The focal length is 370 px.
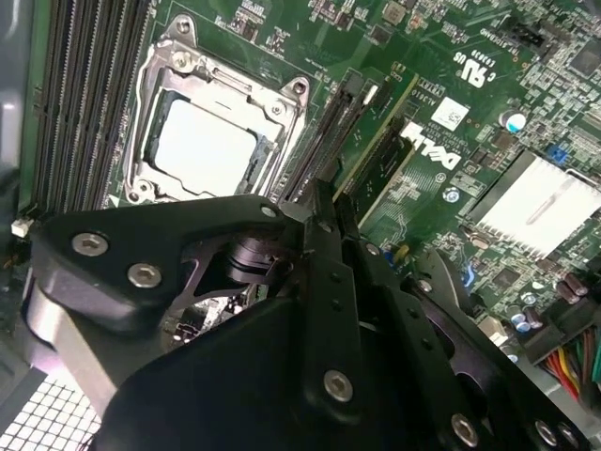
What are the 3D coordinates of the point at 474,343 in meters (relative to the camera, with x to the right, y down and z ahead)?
(0.048, 0.033, 0.100)

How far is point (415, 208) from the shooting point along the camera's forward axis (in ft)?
0.645

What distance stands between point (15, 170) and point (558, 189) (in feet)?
0.922

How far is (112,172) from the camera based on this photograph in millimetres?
199

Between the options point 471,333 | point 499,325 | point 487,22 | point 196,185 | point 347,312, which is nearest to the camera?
point 347,312

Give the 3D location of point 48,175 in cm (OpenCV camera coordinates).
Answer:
(-13.8, -2.7, 20.3)

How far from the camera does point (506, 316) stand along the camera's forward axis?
0.751ft

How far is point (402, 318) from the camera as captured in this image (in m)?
0.090

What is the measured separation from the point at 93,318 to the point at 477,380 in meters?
0.092

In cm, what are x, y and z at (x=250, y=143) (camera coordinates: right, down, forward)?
(-2.3, -3.8, 17.8)

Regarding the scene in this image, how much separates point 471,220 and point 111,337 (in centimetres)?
18.4

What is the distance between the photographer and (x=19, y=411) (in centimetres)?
20.4

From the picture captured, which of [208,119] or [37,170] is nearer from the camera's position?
[208,119]

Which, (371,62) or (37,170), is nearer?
(371,62)

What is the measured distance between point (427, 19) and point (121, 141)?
0.509ft

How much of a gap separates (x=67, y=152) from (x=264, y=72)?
0.369 ft

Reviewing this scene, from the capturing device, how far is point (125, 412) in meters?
0.052

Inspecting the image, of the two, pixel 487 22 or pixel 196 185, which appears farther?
pixel 196 185

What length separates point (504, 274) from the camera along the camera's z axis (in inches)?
8.39

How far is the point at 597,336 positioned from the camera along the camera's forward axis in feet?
0.642

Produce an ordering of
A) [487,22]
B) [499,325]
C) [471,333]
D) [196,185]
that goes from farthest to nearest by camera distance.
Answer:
[499,325] → [196,185] → [487,22] → [471,333]

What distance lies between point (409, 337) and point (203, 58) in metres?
0.142

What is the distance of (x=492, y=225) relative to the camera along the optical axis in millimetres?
187
